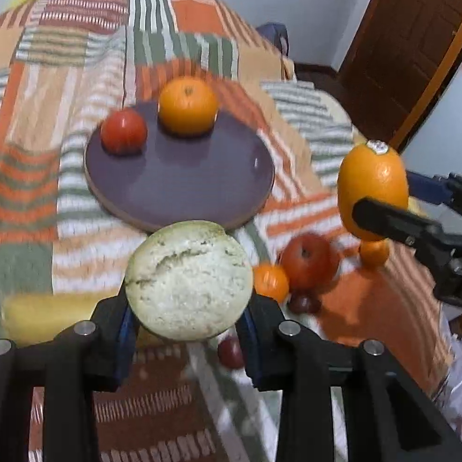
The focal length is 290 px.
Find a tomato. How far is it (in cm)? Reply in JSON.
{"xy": [123, 130], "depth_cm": 26.7}
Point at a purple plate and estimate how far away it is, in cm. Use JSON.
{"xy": [182, 189], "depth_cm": 27.3}
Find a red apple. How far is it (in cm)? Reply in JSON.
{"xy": [308, 261], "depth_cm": 20.0}
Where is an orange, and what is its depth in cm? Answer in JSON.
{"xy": [188, 105], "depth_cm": 28.8}
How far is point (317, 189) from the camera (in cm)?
31.3
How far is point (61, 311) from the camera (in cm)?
16.0
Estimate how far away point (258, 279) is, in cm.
19.9
